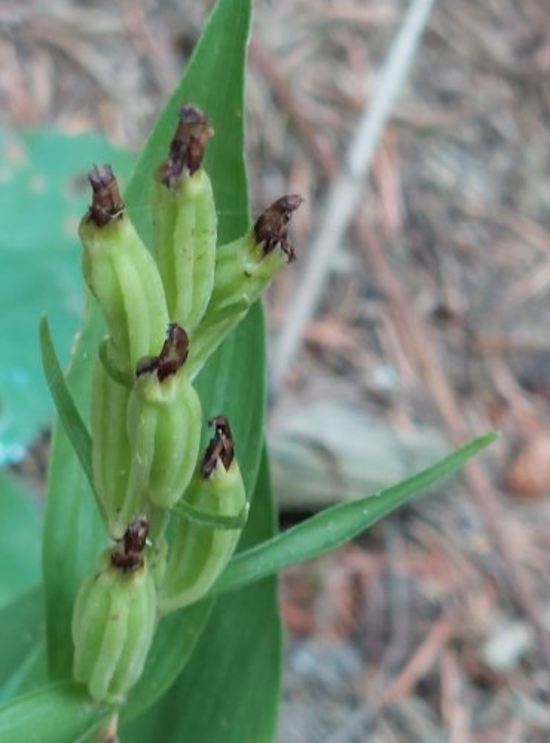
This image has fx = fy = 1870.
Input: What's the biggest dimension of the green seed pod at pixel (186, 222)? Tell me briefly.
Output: 2.3 cm, roughly.
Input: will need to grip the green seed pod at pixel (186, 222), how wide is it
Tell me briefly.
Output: Around 0.6 cm across.
